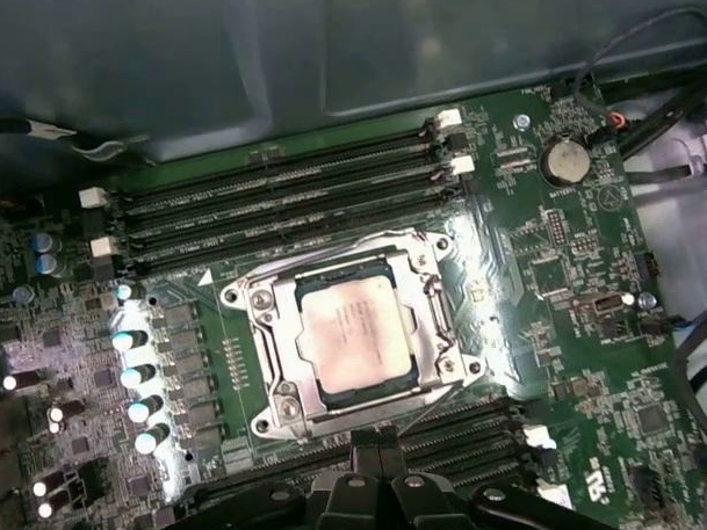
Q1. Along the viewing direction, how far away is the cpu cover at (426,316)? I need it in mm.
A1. 195 mm

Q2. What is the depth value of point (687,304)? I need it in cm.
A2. 22.9 cm

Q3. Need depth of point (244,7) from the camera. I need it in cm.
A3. 11.9 cm

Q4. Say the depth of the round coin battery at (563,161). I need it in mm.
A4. 209 mm

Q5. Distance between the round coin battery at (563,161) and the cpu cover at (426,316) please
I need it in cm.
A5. 9.5 cm

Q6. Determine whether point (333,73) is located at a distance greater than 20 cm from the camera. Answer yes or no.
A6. no

